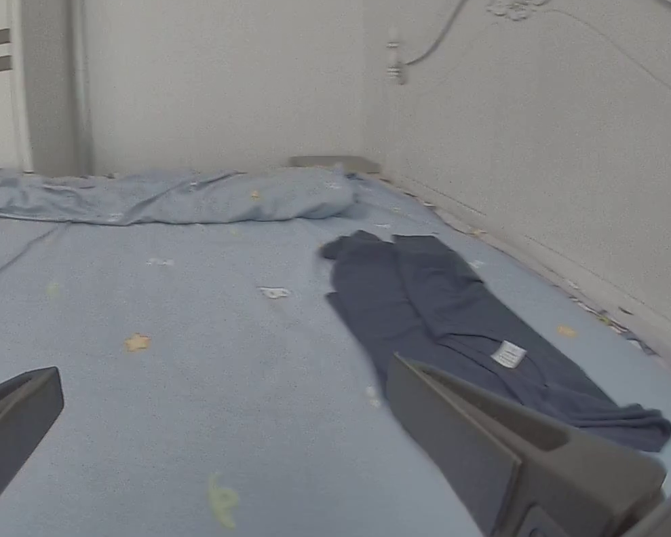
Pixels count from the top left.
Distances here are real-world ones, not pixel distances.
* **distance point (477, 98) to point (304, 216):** 0.542 m
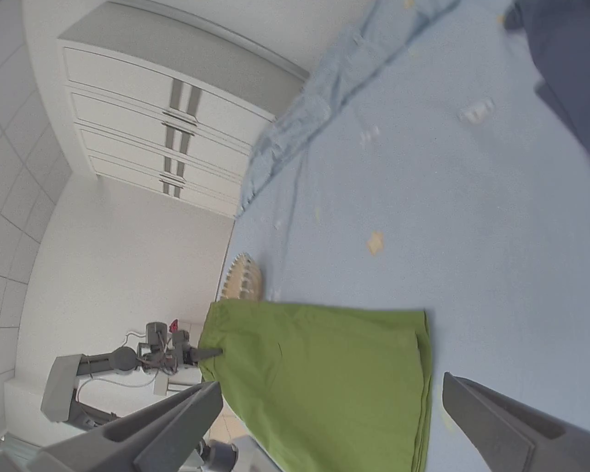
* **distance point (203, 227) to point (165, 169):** 1.429 m
